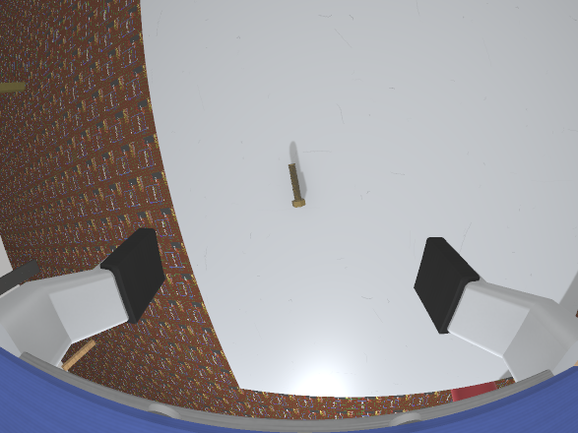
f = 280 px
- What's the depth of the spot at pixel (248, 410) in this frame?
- 1844 mm
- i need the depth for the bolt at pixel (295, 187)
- 286 mm
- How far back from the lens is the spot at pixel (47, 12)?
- 1181 mm
